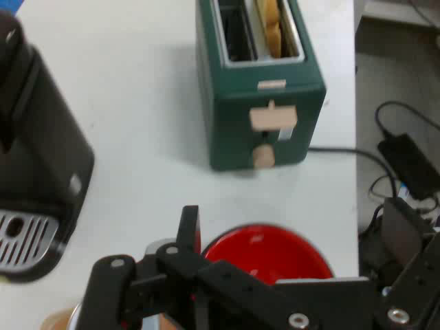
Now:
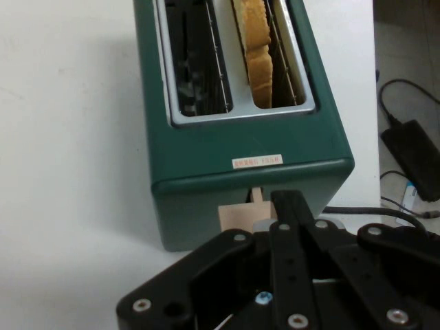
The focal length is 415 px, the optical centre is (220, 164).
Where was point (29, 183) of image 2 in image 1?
[121, 129]
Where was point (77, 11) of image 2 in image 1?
[148, 27]
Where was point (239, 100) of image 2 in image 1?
[262, 55]
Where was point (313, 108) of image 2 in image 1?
[303, 58]
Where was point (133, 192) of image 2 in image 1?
[189, 136]
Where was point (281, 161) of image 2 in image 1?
[285, 83]
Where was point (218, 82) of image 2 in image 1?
[249, 52]
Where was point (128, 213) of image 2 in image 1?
[186, 148]
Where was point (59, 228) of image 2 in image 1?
[142, 155]
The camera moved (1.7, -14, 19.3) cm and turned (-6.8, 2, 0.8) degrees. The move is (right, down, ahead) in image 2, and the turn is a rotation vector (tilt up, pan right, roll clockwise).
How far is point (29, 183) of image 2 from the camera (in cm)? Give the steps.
In image 1: (121, 129)
Lens distortion: small
With the camera's turn undone = (121, 129) rotated by (6.8, -2, -0.8) degrees = (103, 80)
Shift in y = 80 - 183 = -103 px
Pixels from centre = 80 - 164 = -84 px
Depth = (focal length * move down - pixels from centre * move ahead) / shift = (415 * (-14) - (-84) * 19.3) / (-103) = (-5810 - (-1621.2)) / (-103) = -4188.8 / (-103) = 40.7 cm
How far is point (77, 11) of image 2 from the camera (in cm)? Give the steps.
In image 1: (148, 27)
Lens distortion: small
With the camera's turn undone = (148, 27) rotated by (6.8, -2, -0.8) degrees = (127, -30)
Shift in x = 127 - 77 = 50 px
Pixels from centre = 127 - 220 = -93 px
Depth = (focal length * move right - pixels from centre * move ahead) / shift = (415 * 1.7 - (-93) * 19.3) / 50 = (705.5 - (-1794.9)) / 50 = 2500.4 / 50 = 50.0 cm
